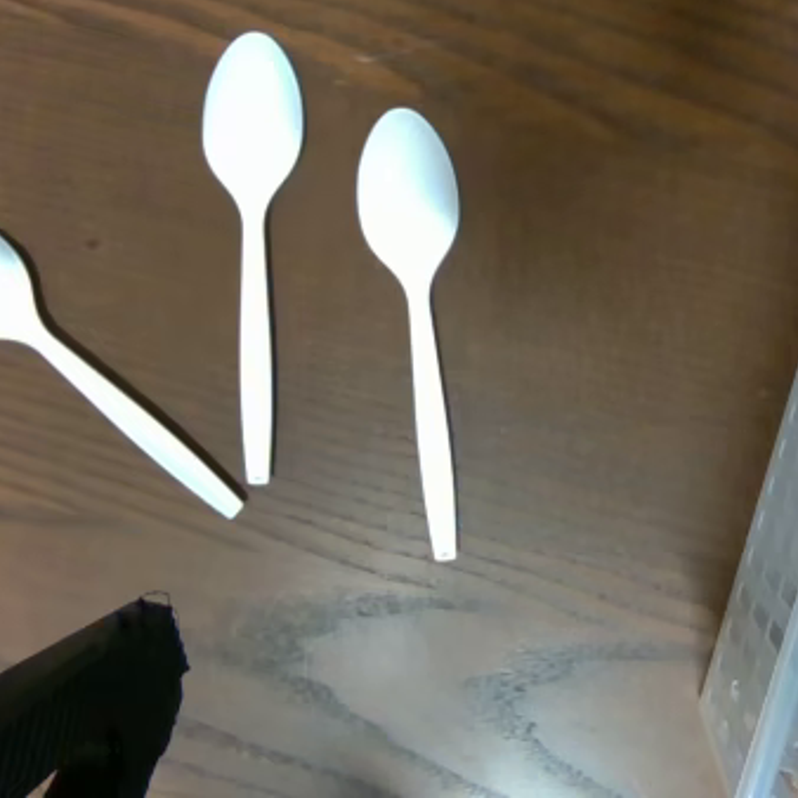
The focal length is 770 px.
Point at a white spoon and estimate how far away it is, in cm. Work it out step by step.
Position in the image: (251, 116)
Edge pixels: (253, 34), (253, 482)
Apparent span = 482 − 34 = 448 px
Real span ≈ 16.8 cm
Depth = focal length × real span / apparent span = 770 × 16.8 / 448 = 28.9 cm
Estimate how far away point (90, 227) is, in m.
0.29
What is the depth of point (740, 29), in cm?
28.4
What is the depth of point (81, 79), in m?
0.29
